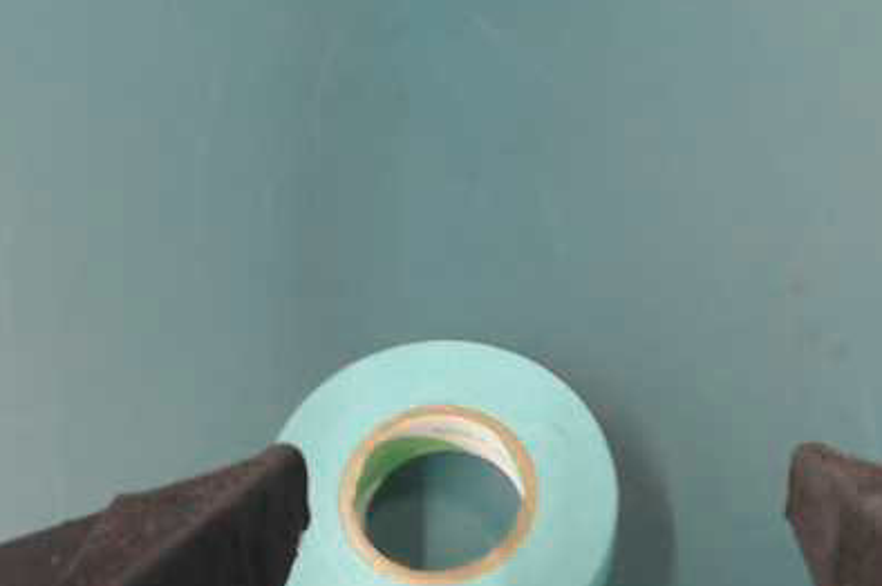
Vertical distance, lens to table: 0.20 m
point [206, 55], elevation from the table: 0.00 m
